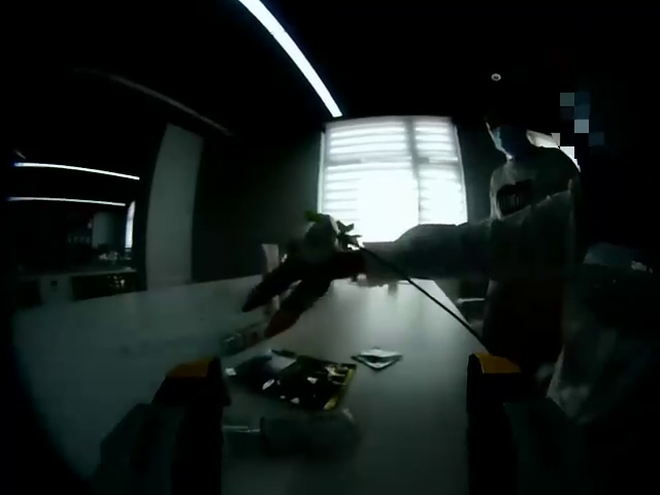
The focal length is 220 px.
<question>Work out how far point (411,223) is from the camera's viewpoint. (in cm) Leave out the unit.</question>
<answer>241.1</answer>
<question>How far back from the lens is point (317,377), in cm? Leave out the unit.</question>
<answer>26.6</answer>
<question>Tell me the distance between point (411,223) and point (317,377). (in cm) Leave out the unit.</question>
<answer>238.6</answer>
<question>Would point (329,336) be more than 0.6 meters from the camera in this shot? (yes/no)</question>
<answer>no</answer>
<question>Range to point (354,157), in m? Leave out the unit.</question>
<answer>2.600</answer>
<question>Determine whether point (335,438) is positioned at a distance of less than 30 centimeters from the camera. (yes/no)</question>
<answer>yes</answer>
